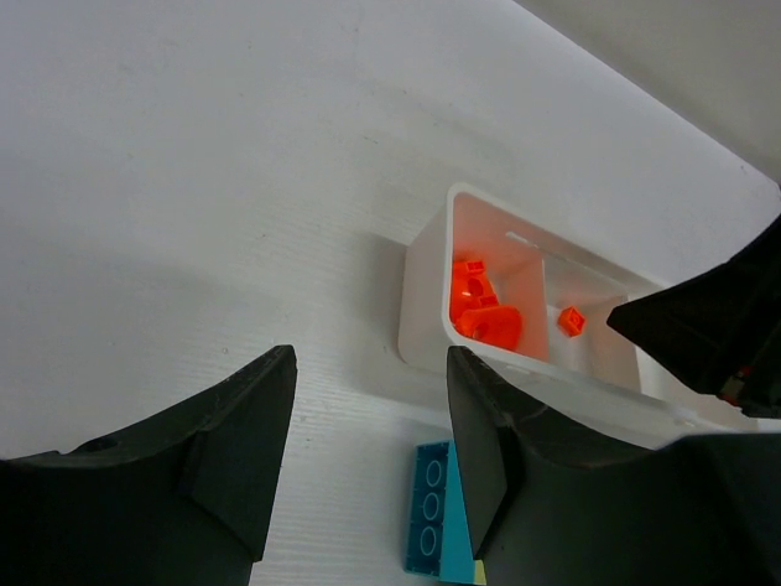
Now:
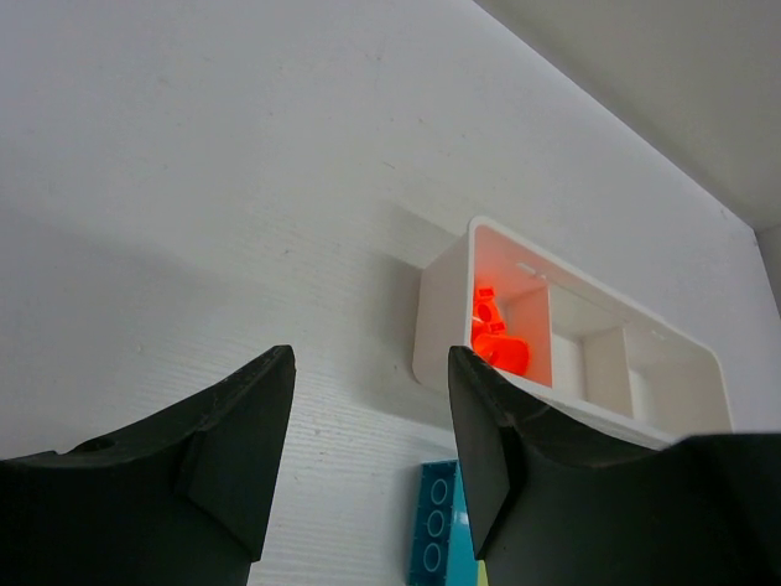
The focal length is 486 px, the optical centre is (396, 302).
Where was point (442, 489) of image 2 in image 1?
[436, 471]
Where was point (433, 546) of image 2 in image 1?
[429, 530]
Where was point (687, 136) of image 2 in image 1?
[697, 90]
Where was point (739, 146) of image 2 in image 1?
[755, 95]
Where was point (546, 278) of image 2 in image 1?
[539, 247]
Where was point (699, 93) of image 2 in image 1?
[707, 41]
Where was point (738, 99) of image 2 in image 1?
[750, 44]
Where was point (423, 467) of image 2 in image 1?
[418, 449]
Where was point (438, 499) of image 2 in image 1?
[433, 481]
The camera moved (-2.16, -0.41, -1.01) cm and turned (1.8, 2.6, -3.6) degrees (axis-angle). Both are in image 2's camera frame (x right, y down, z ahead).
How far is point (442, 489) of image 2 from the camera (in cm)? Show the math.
Same point in image 1: (436, 471)
Lens distortion: small
Without the rotation = (436, 471) rotated by (-1.8, -2.6, 3.6) degrees = (403, 489)
Disparity in x = 403 - 442 = -39 px
Pixels from centre = 403 - 396 = 7 px
Depth = (focal length * move right - pixels from centre * move ahead) / disparity = (486 * (-2.16) - 7 * (-1.01)) / (-39) = (-1049.76 - (-7.07)) / (-39) = -1042.69 / (-39) = 26.7 cm
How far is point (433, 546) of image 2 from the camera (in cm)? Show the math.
Same point in image 1: (429, 530)
Lens distortion: small
Without the rotation = (429, 530) rotated by (-1.8, -2.6, 3.6) degrees = (392, 550)
Disparity in x = 392 - 433 = -41 px
Pixels from centre = 392 - 396 = -4 px
Depth = (focal length * move right - pixels from centre * move ahead) / disparity = (486 * (-2.16) - (-4) * (-1.01)) / (-41) = (-1049.76 - 4.04) / (-41) = -1053.8 / (-41) = 25.7 cm
